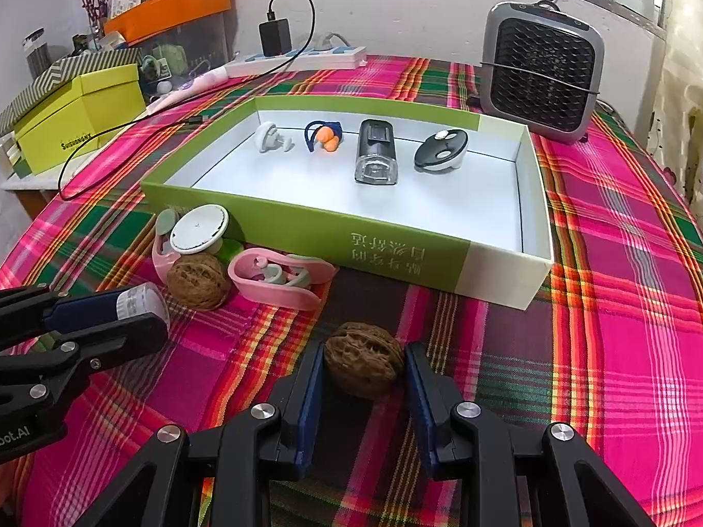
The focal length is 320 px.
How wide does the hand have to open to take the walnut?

28 mm

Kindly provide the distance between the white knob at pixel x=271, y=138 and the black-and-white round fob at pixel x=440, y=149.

~132 mm

